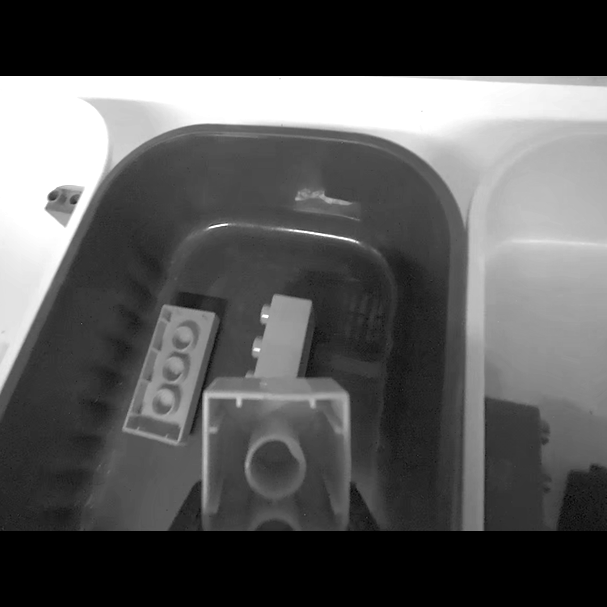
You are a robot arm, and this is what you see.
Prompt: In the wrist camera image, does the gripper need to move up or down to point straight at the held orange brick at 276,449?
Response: up

